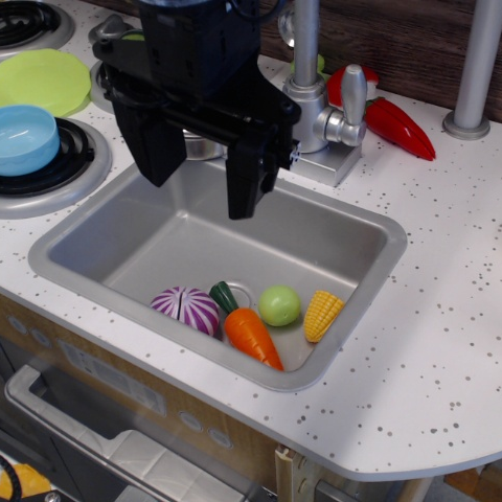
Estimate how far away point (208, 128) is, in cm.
28.2
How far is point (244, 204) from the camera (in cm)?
29.4
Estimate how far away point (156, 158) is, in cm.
31.5
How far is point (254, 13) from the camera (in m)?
0.269
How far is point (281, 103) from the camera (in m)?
0.261
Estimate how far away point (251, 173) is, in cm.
27.4
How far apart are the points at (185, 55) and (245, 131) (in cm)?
4.0
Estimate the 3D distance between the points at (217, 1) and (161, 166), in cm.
11.2
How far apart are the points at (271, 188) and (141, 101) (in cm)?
7.3
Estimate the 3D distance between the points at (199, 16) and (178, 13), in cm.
0.9
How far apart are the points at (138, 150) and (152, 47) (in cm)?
6.3
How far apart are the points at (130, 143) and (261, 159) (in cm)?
7.2
